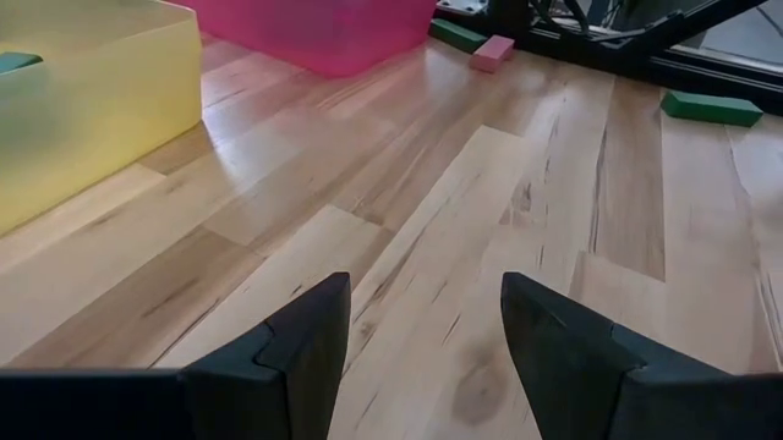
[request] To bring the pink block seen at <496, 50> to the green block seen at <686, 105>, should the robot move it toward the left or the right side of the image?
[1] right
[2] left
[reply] 1
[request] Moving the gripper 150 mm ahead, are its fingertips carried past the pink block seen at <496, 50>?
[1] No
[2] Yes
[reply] 1
